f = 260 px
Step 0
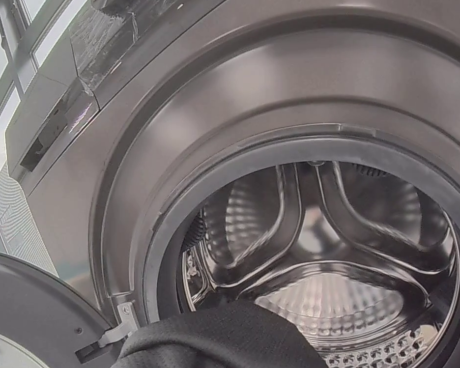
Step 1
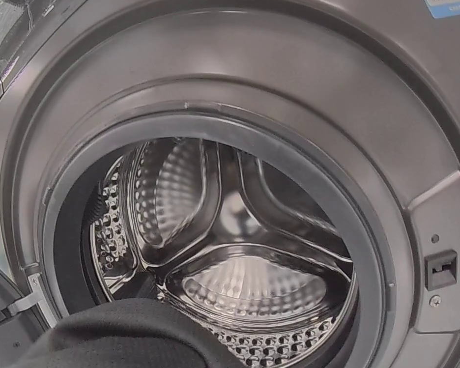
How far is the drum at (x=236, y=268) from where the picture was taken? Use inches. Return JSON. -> {"answer_in": 18.9}
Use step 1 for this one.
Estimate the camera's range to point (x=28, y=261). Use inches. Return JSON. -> {"answer_in": 9.2}
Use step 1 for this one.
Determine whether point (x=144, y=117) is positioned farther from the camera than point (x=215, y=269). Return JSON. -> {"answer": false}
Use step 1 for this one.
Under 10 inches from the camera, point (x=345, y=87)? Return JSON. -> {"answer": true}
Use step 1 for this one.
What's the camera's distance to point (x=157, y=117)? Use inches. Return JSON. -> {"answer_in": 6.4}
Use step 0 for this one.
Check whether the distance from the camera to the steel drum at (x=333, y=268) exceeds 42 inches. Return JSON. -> {"answer": false}
